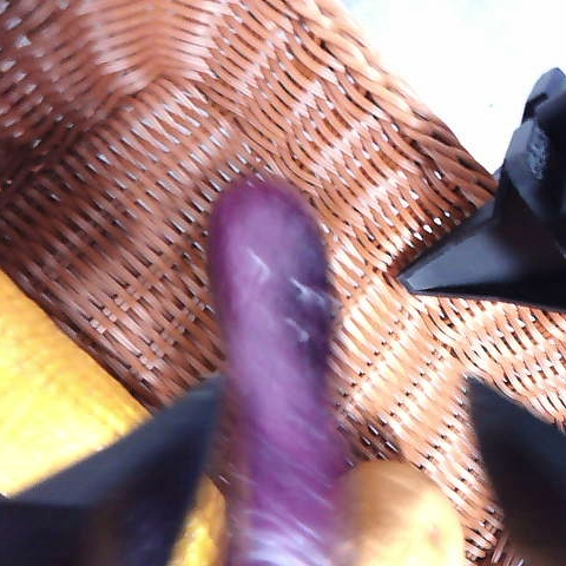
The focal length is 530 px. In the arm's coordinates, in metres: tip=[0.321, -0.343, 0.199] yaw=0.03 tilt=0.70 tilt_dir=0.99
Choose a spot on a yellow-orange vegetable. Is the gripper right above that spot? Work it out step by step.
Yellow-orange vegetable: pixel (27, 389)
Spot straight below the gripper: (340, 391)
Offset right in the picture ≈ -0.073 m
Offset up in the picture ≈ 0.001 m
Picture right, in the arm's axes = (cos(yaw), sin(yaw)) = (cos(0.03), sin(0.03)) = (1.000, 0.030)
Picture up, in the arm's axes = (-sin(yaw), cos(yaw)) = (-0.030, 1.000)
Move = offset right × picture right + offset up × picture up = -0.073 × (1.000, 0.030) + 0.001 × (-0.030, 1.000) = (-0.073, -0.001) m
Target = tip + move = (0.321, -0.343) + (-0.073, -0.001) = (0.248, -0.344) m
Length of the move = √((-0.073)² + (-0.001)²) = 0.073 m
Lined up (within 0.02 m)? 0.073 ≥ 0.02, so no
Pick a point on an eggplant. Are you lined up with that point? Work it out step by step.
Eggplant: pixel (271, 353)
Spot straight below the gripper: (340, 391)
Offset right in the picture ≈ -0.018 m
Offset up in the picture ≈ 0.010 m
Picture right, in the arm's axes = (cos(yaw), sin(yaw)) = (cos(0.03), sin(0.03)) = (1.000, 0.030)
Picture up, in the arm's axes = (-sin(yaw), cos(yaw)) = (-0.030, 1.000)
Move = offset right × picture right + offset up × picture up = -0.018 × (1.000, 0.030) + 0.010 × (-0.030, 1.000) = (-0.018, 0.009) m
Target = tip + move = (0.321, -0.343) + (-0.018, 0.009) = (0.303, -0.334) m
Length of the move = √((-0.018)² + 0.009²) = 0.02012 m
Lined up (within 0.02 m)? 0.02012 ≥ 0.02, so no
